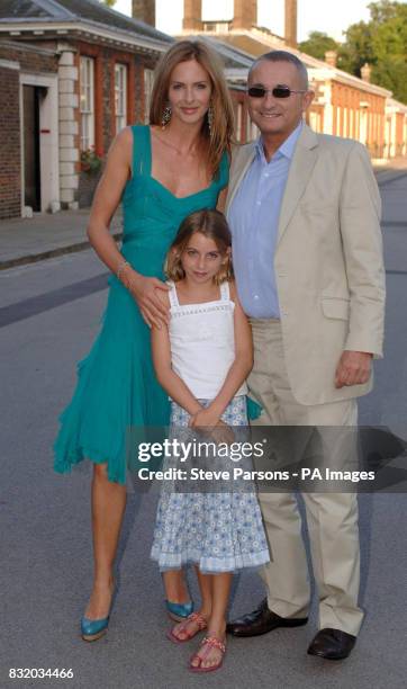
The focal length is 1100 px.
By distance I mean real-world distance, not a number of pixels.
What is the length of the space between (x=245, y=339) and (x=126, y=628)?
1.10 m

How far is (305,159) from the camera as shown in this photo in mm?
3436

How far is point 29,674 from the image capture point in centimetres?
342

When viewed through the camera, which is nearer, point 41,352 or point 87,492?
point 87,492

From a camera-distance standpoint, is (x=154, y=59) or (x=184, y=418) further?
(x=154, y=59)

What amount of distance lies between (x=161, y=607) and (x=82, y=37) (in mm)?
22620

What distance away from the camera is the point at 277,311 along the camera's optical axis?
3523 millimetres

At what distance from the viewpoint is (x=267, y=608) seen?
3820 millimetres

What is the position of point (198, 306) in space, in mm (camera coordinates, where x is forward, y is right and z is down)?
(3529, -16, -120)

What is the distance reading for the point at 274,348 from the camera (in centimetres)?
357

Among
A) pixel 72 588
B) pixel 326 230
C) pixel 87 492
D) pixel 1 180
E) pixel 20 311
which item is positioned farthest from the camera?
pixel 1 180

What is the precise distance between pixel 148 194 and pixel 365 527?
2.07m

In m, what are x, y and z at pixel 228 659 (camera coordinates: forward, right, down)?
(3.58, 0.08, 1.02)

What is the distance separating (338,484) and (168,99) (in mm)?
1376

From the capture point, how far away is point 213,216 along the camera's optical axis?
3500mm

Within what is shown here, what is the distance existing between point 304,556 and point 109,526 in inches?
26.7

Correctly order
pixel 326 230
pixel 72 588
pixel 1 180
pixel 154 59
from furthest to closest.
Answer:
pixel 154 59 → pixel 1 180 → pixel 72 588 → pixel 326 230

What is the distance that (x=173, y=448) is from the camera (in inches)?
142

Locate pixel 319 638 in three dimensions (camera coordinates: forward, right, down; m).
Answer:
(3.56, 0.38, 0.95)

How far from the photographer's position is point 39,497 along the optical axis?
5.34 meters

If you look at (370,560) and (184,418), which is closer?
(184,418)

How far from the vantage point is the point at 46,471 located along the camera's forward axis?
5801mm

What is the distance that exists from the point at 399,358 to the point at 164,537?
5705 millimetres
